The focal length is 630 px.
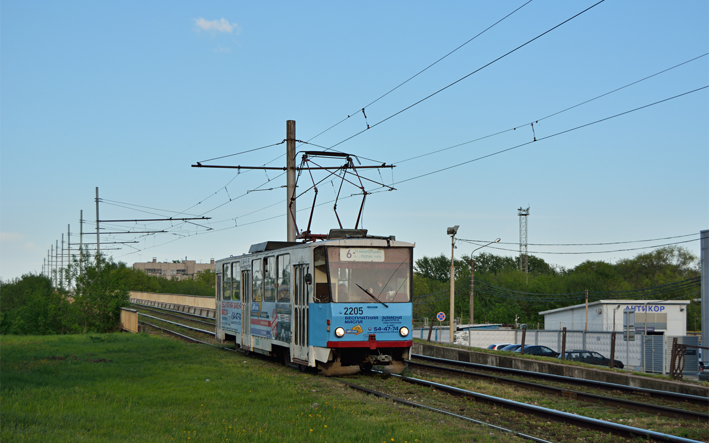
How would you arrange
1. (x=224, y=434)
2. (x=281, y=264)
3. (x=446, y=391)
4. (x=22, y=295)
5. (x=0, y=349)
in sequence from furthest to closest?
1. (x=22, y=295)
2. (x=0, y=349)
3. (x=281, y=264)
4. (x=446, y=391)
5. (x=224, y=434)

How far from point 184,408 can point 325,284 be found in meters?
5.09

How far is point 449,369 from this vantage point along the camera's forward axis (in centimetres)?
1617

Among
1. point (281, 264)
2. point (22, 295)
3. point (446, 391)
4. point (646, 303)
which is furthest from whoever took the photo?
point (22, 295)

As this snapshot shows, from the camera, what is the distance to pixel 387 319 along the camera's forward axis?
47.2 ft

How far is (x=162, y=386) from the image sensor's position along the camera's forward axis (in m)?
12.0

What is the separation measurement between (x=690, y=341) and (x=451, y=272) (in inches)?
528

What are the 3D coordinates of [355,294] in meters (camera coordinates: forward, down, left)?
(14.24, 1.66, -0.02)

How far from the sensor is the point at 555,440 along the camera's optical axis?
27.4ft

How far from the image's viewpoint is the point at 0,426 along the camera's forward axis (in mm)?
8109

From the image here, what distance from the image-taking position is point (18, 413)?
8867 mm

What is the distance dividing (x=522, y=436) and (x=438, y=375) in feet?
23.5

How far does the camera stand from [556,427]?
9.20 metres

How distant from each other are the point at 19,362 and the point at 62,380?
5.11 m

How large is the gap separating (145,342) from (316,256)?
1224cm

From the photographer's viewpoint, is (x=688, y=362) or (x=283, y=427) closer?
(x=283, y=427)

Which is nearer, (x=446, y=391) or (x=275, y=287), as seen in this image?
(x=446, y=391)

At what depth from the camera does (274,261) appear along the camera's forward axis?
55.8 feet

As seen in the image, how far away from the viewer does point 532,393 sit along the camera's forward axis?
1247cm

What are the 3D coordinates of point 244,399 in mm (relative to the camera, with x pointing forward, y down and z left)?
(10719, 3042, 1882)

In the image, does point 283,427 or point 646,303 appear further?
point 646,303

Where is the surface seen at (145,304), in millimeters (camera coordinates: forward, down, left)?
(74750, 9887, 24877)

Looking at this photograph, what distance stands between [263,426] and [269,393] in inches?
117
